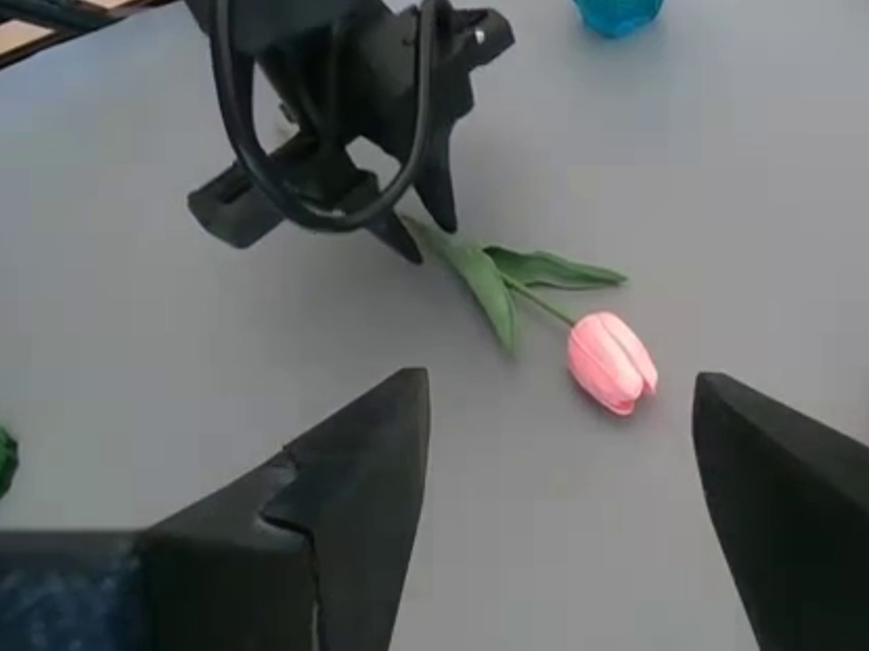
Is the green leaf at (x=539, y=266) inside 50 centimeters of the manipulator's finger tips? yes
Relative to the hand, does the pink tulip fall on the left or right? right
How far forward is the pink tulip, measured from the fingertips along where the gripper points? 16.6 centimeters
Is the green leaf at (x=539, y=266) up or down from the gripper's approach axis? down
